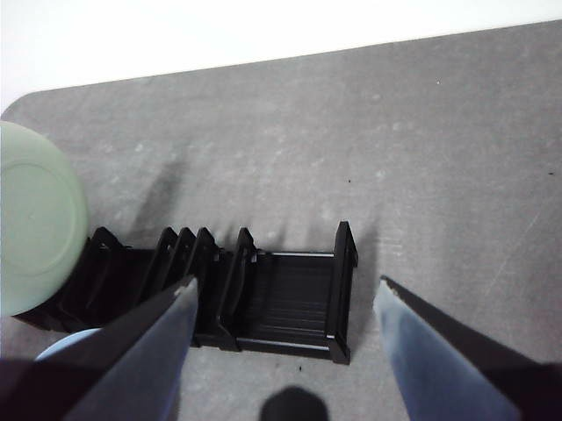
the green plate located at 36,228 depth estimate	37.8 cm
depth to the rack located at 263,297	44.2 cm
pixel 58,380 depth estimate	6.2 cm
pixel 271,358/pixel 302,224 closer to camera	pixel 271,358
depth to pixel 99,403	7.3 cm
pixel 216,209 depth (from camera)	54.5 cm
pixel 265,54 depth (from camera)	71.3 cm
